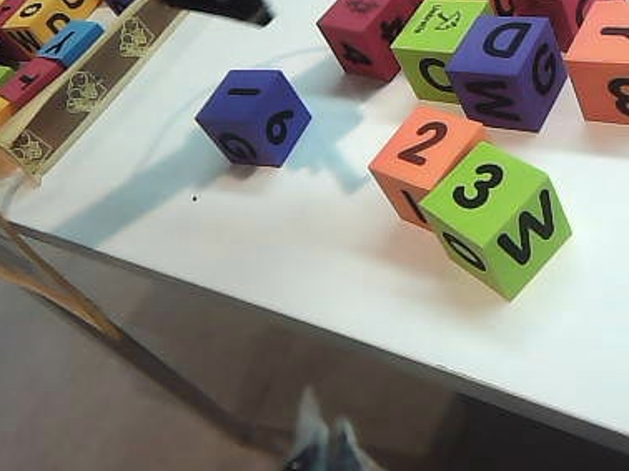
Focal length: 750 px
Figure out the distance from the fingertips to the purple block at <506, 69>. I need it in cm. Round it. 36 cm, roughly.
Tell me whether the orange cube at <628, 59> is left or right of the end effector. Right, I think.
fingertips to the green block at <495, 213>, forward component along the gripper's axis only in cm? Round it. 24 cm from the fingertips.
What left-right shift would put the TCP in line with the green block at <495, 213> in cm? Round it. Should be 5 cm right.
how far in front of the tool tip is the orange cube at <628, 59>, along the approach
I need it in cm. Round it. The orange cube at <628, 59> is 31 cm ahead.
